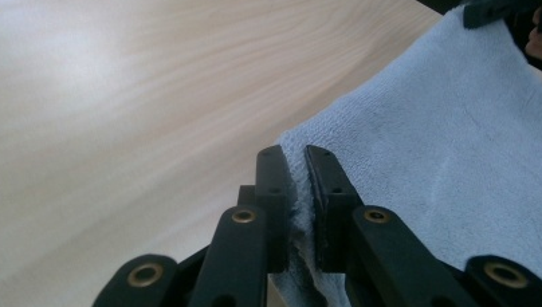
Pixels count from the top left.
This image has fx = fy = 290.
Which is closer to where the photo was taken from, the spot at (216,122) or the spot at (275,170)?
That would be the spot at (275,170).

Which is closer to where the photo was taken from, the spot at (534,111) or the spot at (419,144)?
That would be the spot at (419,144).

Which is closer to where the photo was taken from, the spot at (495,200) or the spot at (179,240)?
That would be the spot at (179,240).

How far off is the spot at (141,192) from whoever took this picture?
Depth: 0.161 m.

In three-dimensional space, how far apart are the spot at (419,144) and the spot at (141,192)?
That's roughly 0.188 m.

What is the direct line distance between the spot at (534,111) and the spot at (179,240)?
Around 0.348 m.

